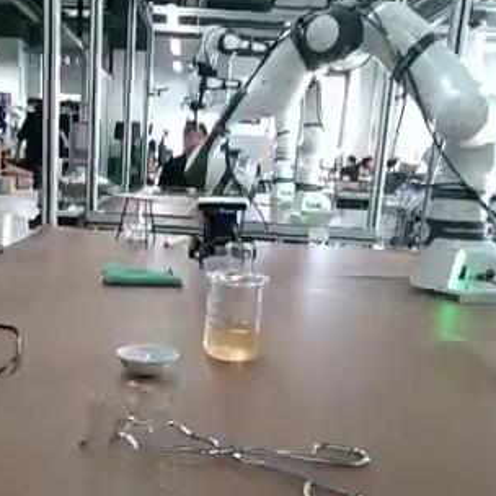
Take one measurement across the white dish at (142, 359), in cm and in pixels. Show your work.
Actual size: about 5.6 cm
Edges: (121, 360), (173, 360)
Size in the image = 173 - 121 = 52 px
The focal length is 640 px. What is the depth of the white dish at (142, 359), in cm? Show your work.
Distance = focal length * actual size / size in the image = 640 * 5.6 / 52 = 68.9 cm
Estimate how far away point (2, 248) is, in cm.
151.9
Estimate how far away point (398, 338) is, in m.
0.92
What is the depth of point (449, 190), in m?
1.24
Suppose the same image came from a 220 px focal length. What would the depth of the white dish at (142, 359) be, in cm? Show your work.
Distance = focal length * actual size / size in the image = 220 * 5.6 / 52 = 23.7 cm
